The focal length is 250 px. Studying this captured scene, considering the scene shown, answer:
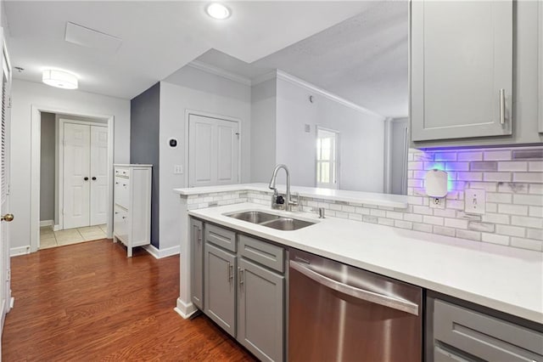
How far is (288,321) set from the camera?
4.48 ft

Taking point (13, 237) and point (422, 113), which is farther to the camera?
point (13, 237)

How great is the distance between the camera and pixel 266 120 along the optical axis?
4.14m

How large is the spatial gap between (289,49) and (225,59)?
0.93 metres

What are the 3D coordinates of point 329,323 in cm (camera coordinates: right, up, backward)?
(27, -67, -119)

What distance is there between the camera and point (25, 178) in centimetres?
354

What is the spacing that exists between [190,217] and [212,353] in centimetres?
99

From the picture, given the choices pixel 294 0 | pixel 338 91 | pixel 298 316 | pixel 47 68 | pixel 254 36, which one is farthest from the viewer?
pixel 338 91

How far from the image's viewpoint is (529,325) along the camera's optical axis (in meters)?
0.73

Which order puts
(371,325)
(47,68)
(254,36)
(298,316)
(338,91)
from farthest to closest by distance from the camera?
(338,91) > (47,68) > (254,36) > (298,316) > (371,325)

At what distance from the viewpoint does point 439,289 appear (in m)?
0.86

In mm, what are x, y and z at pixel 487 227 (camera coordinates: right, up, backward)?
(1088, -233, -1274)

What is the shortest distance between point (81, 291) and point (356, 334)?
272 centimetres

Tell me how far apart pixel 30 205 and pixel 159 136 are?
2.11m

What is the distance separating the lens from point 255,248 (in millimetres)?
1534

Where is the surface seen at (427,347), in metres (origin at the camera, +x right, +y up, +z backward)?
(0.57, -0.61, -0.92)

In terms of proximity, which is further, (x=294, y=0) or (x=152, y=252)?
(x=152, y=252)

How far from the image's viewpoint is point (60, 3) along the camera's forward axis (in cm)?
187

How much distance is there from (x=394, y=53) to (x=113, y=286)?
432cm

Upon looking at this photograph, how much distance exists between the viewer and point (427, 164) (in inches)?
58.1

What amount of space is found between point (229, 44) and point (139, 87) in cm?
200

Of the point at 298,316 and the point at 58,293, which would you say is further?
the point at 58,293

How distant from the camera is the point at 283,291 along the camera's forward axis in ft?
4.54
